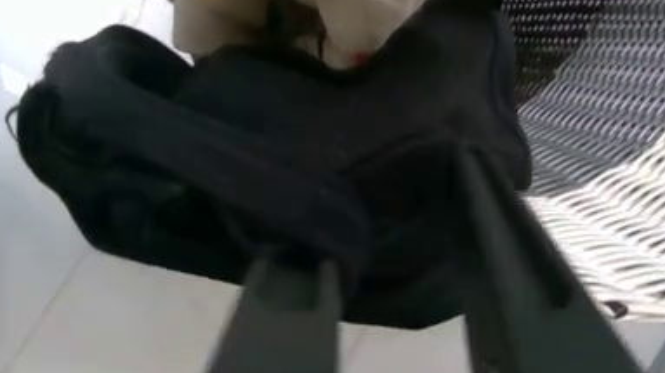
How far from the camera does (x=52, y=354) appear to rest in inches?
25.06

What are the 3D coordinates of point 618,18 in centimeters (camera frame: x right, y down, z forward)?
(27.0, -15.8, 51.3)

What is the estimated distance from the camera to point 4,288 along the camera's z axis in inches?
23.38

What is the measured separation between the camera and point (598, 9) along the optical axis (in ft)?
1.76

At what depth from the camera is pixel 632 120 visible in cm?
42.0

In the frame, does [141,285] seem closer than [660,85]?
No

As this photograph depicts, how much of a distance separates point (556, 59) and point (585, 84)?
6.1 cm

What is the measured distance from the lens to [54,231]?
0.59 m

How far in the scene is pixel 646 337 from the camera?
1014mm

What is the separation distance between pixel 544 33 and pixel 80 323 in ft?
1.94

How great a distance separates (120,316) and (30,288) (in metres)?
0.10

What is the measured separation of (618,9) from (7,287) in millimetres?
671

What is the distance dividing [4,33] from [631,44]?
0.57m

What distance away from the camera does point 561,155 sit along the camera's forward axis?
1.381 feet

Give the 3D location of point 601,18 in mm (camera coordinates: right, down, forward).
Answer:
(262, -163, 530)

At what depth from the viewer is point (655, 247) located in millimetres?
286

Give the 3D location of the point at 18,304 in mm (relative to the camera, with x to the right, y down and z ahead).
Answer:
(-330, 124, 605)

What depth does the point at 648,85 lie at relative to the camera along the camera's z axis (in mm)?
440

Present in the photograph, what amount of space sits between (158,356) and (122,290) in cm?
10.0
